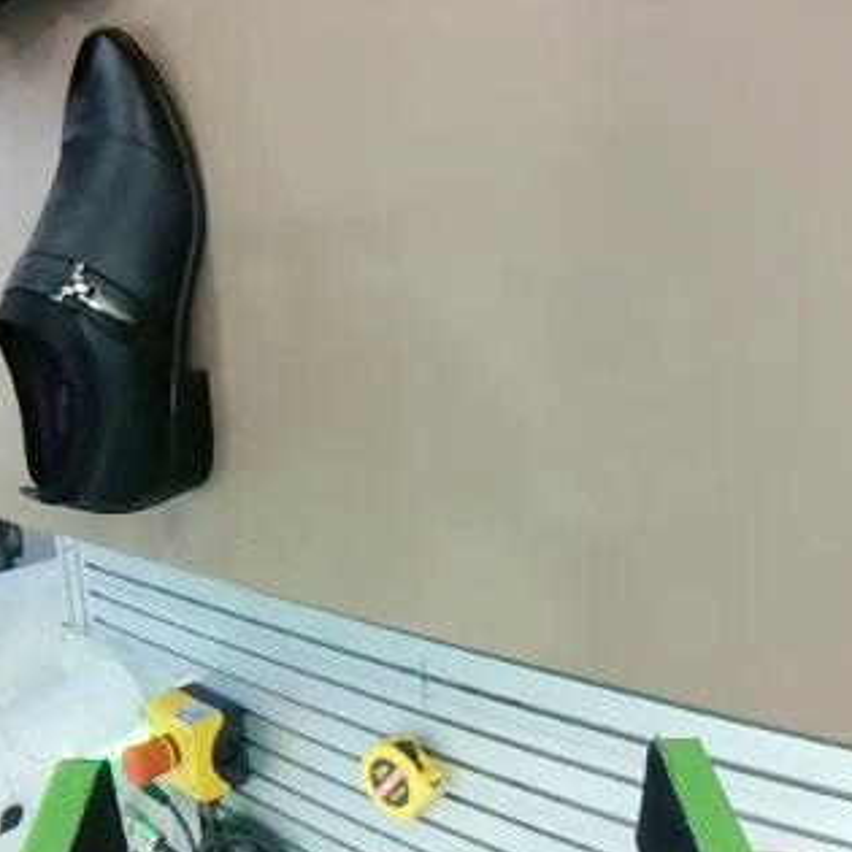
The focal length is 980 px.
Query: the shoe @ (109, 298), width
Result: I'd put it at 10.5 centimeters.
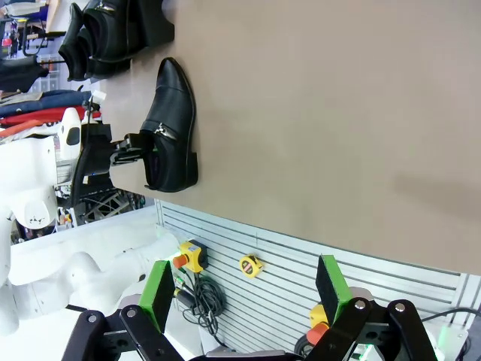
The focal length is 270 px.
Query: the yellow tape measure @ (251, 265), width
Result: I'd put it at 6.1 centimeters.
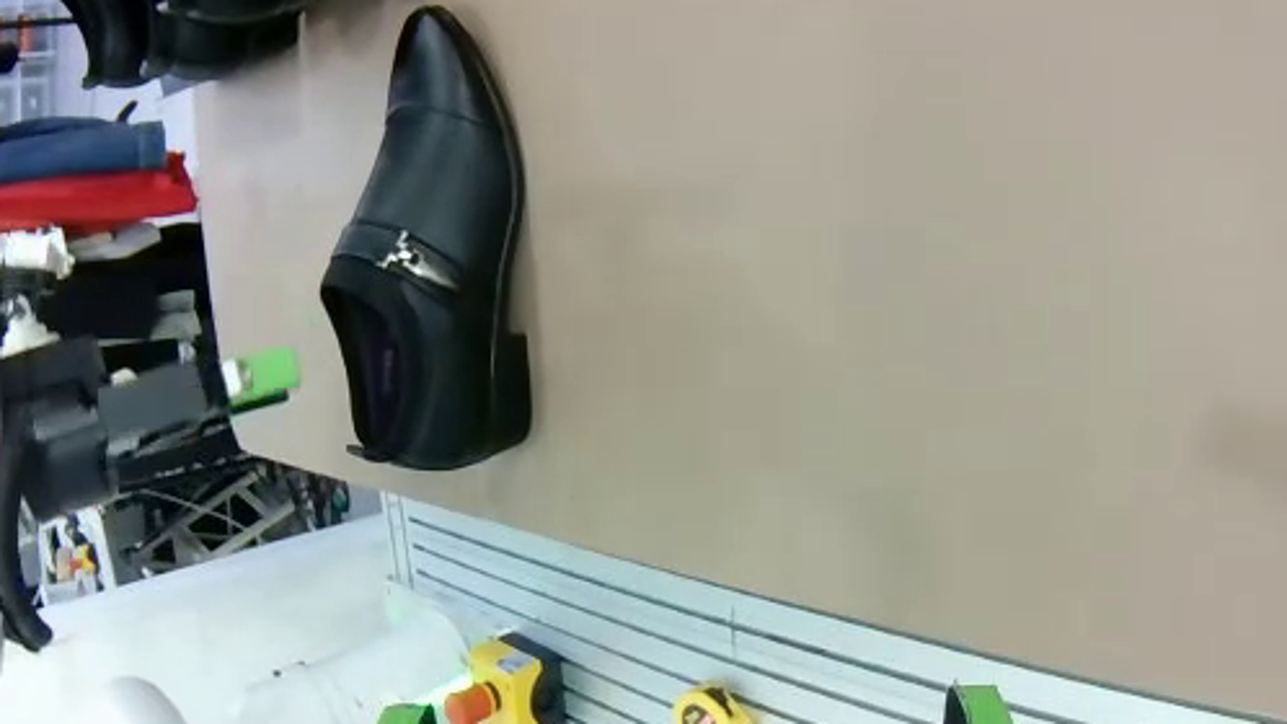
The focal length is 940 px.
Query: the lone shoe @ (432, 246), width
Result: I'd put it at 10.4 centimeters.
